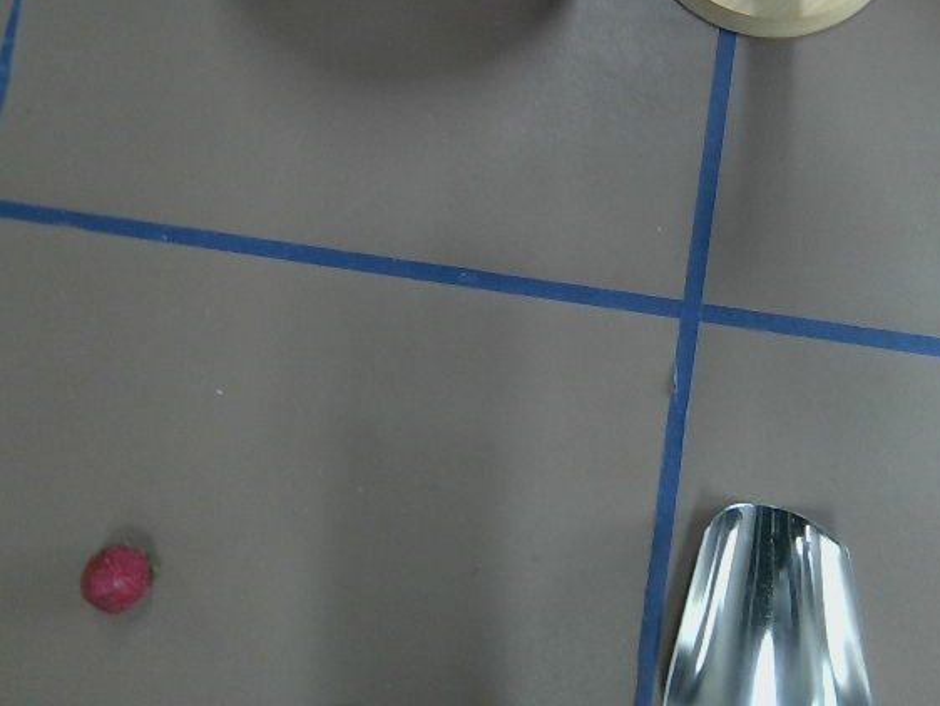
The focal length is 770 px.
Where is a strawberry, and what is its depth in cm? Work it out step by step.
Position in the image: (117, 578)
Edges: (94, 554), (141, 600)
Apparent size = sqrt((141 - 94)**2 + (600 - 554)**2) = 66 px
Real size ~ 3.2 cm
Distance from the camera = focal length * real size / apparent size = 770 * 3.2 / 66 = 37.3 cm
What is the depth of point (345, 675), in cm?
39.0
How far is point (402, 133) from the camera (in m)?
0.425
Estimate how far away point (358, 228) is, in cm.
41.9
